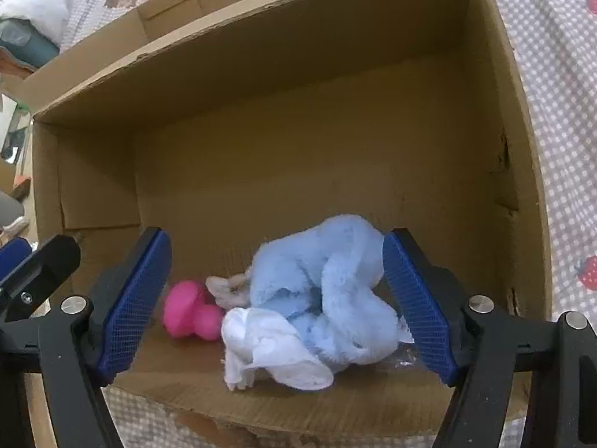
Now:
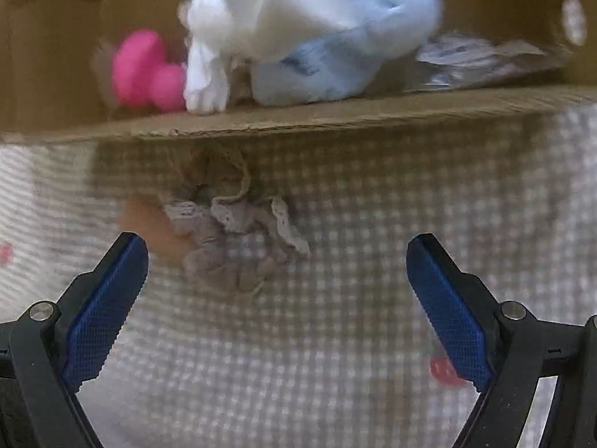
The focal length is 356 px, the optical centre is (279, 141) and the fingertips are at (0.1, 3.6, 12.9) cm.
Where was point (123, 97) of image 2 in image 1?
[174, 337]
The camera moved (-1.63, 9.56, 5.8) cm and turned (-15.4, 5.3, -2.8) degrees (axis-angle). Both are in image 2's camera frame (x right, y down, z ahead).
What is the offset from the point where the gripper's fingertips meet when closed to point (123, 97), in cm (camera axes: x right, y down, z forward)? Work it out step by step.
Match in image 1: (174, 337)
Lens distortion: too large to triangulate
Depth by eye ≈ 18.4 cm
Right of the camera ≈ -8.7 cm
Down from the camera ≈ -2.5 cm
Offset = (right, down, depth) - fingertips = (-8.7, -2.5, 18.4) - (0.1, 3.6, 12.9) = (-8.8, -6.1, 5.5) cm
Would closing now pinch that exact spot? no
